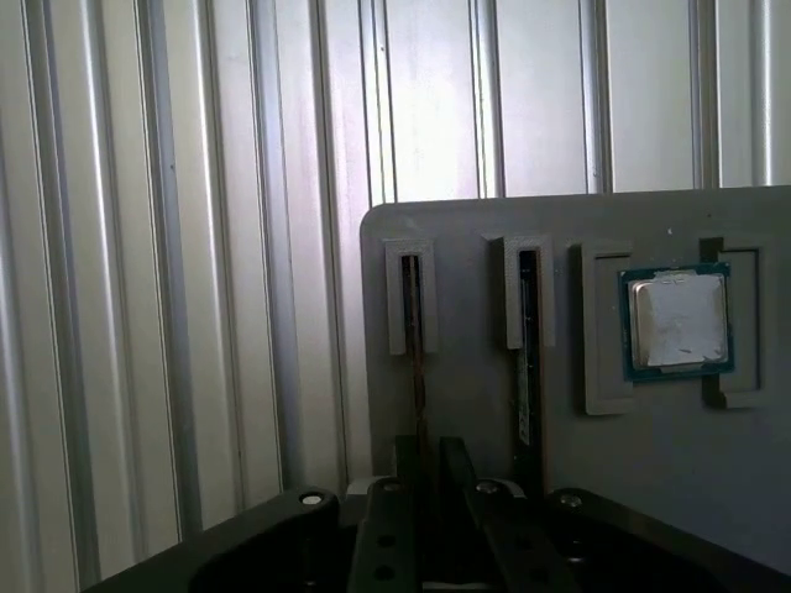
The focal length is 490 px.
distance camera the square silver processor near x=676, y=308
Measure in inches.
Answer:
6.3 inches
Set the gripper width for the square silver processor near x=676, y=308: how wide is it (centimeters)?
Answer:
3.2 centimeters
